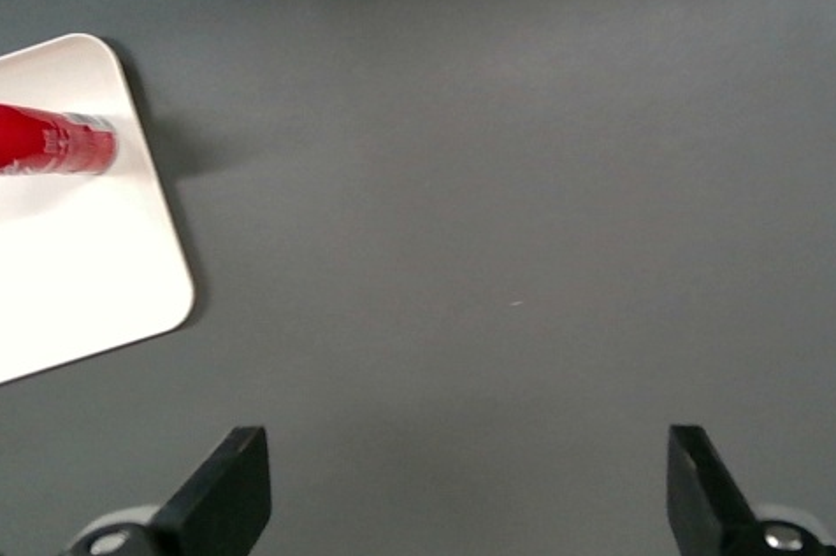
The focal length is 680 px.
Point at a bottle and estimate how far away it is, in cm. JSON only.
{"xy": [21, 141], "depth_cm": 47.9}
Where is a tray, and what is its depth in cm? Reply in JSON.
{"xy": [146, 256], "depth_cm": 59.1}
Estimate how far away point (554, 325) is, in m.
0.591
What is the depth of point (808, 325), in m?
0.587
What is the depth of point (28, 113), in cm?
49.2
